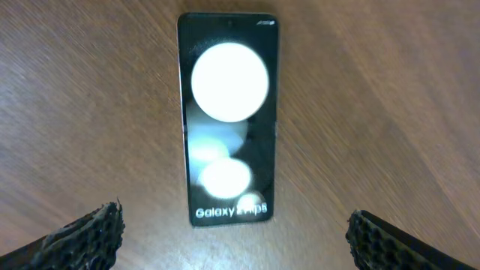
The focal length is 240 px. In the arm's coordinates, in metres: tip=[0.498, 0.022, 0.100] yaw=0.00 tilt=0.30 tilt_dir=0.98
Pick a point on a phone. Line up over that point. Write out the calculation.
Phone: at (227, 40)
Where the gripper would land: (218, 152)
Error right in the picture ≈ 0.007 m
Error up in the picture ≈ 0.083 m
Picture right, in the arm's axes = (cos(yaw), sin(yaw)) = (cos(0.00), sin(0.00)) = (1.000, 0.000)
Picture up, in the arm's axes = (-sin(yaw), cos(yaw)) = (0.000, 1.000)
Move = error right × picture right + error up × picture up = 0.007 × (1.000, 0.000) + 0.083 × (0.000, 1.000) = (0.007, 0.083) m
New position = tip + move = (0.498, 0.022) + (0.007, 0.083) = (0.505, 0.105) m
Length of the move = √(0.007² + 0.083²) = 0.083 m
Lined up before moving (within 0.02 m)? 0.083 ≥ 0.02, so no
